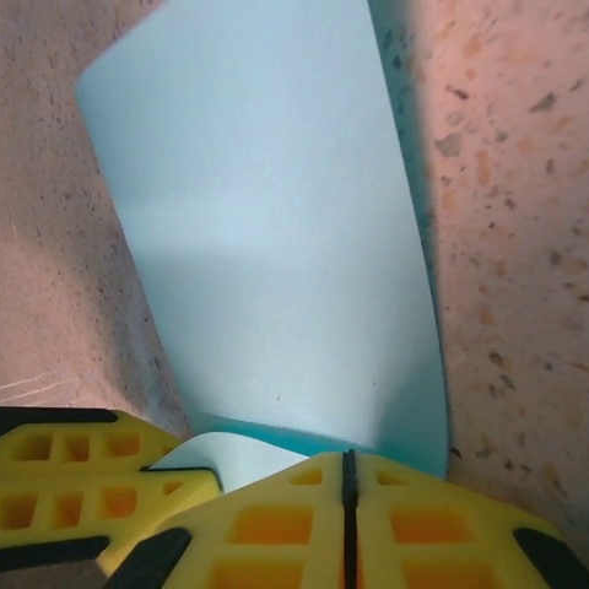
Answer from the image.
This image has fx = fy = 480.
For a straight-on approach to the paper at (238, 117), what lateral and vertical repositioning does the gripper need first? 23 millimeters to the left; 62 millimeters up
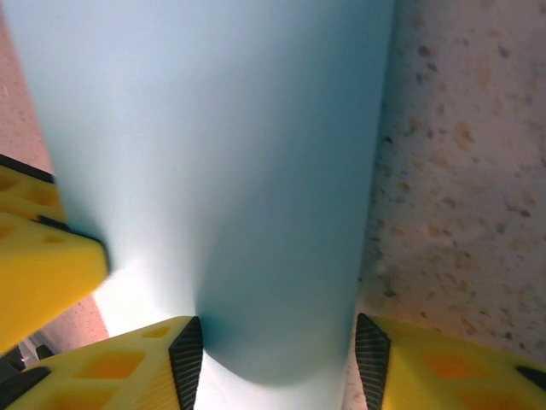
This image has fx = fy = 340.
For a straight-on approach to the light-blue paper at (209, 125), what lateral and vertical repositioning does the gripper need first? 17 millimeters to the left; 55 millimeters up
